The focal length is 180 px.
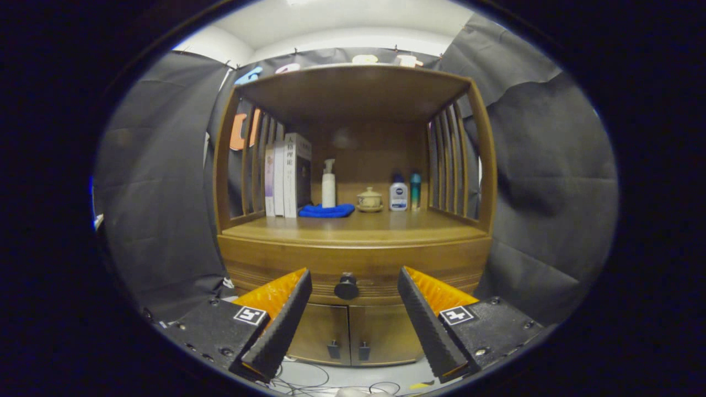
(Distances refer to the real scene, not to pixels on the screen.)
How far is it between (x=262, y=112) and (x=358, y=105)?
292 mm

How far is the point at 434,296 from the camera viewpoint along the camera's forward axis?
93 millimetres

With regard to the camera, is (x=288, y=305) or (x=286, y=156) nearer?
(x=288, y=305)

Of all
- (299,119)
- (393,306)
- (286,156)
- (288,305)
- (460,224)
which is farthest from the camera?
(299,119)

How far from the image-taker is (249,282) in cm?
28.0

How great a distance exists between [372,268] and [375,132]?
527 millimetres

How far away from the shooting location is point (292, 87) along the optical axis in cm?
31.7

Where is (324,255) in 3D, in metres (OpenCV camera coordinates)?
(-0.053, 0.098, 0.269)

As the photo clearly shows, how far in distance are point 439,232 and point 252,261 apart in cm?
36.4

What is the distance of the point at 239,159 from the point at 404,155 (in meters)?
0.95

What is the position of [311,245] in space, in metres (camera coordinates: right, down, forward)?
(-0.075, 0.081, 0.274)

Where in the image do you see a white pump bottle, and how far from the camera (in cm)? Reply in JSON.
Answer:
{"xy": [329, 183], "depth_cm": 57.4}

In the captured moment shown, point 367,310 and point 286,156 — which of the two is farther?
point 286,156

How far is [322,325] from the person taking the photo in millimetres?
281

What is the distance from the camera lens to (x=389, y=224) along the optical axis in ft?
1.30

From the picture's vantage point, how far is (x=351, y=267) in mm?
269

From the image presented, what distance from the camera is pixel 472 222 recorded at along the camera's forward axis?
32.2 centimetres

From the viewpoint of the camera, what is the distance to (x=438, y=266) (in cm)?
26.4

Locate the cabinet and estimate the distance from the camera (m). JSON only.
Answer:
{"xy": [353, 264], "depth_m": 0.268}
